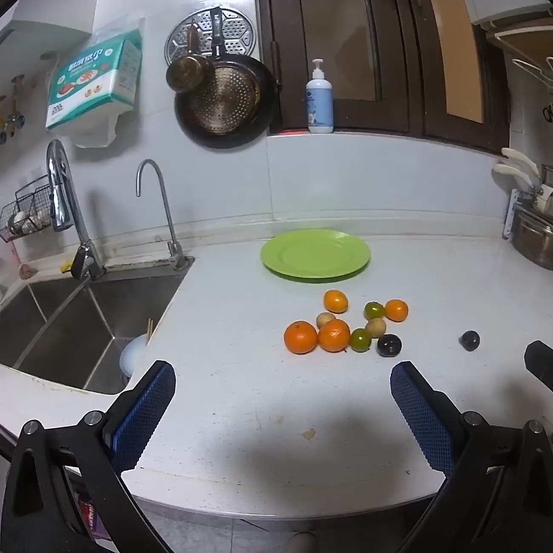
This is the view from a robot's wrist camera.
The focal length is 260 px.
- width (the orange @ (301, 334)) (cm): 3.9
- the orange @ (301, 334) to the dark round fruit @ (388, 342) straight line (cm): 10.5
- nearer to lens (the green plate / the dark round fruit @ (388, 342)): dark round fruit
